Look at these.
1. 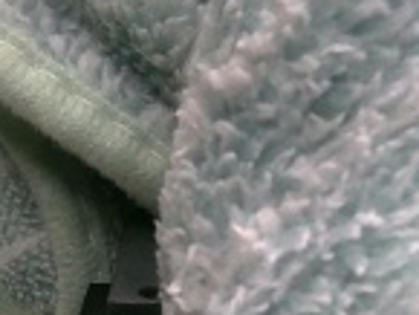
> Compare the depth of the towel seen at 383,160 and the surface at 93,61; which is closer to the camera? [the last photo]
towel seen at 383,160
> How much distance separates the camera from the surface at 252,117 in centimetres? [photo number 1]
7.0
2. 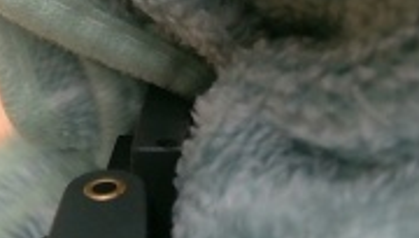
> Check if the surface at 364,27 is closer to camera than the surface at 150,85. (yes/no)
Yes.
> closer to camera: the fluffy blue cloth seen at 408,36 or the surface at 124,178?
fluffy blue cloth seen at 408,36
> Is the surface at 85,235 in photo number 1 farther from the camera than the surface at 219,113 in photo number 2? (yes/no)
Yes.
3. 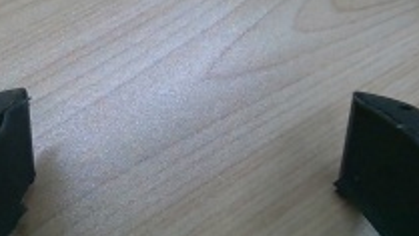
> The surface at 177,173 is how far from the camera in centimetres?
10.2
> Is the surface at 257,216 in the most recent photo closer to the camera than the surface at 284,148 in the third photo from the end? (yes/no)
No.
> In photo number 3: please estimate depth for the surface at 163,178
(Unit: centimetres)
10.1
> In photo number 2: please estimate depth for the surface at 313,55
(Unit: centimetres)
6.8
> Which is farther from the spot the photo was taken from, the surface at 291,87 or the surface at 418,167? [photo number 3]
surface at 291,87
